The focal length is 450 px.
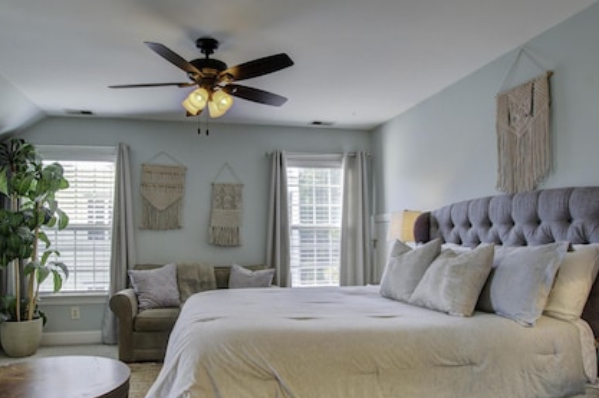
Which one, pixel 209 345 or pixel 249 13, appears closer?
pixel 209 345

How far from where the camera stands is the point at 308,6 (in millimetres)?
2679

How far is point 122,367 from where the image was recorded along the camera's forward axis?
2.53 metres

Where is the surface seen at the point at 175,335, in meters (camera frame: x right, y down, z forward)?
(-0.63, 0.69, 2.21)

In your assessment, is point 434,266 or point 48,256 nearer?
point 434,266

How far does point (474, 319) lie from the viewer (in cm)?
219

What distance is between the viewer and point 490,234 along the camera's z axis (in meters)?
3.22

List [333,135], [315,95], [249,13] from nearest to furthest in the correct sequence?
[249,13]
[315,95]
[333,135]

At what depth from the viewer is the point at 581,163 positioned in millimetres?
2783

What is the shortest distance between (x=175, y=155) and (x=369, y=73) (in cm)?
245

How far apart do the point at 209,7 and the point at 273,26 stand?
43cm

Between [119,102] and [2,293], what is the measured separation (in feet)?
8.01

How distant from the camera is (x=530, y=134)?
10.3ft

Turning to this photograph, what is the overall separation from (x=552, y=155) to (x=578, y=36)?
0.69m

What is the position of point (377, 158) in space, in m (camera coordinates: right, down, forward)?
(0.91, -0.46, 5.52)

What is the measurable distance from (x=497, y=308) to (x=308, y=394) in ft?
3.79

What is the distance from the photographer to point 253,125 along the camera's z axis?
5.36 meters

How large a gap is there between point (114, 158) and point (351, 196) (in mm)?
2780

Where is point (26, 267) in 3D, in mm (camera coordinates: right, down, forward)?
(-2662, 672, 4204)

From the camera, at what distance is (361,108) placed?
477 centimetres

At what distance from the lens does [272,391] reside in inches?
70.1

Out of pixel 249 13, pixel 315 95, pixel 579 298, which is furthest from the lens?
pixel 315 95

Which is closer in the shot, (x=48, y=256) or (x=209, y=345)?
(x=209, y=345)
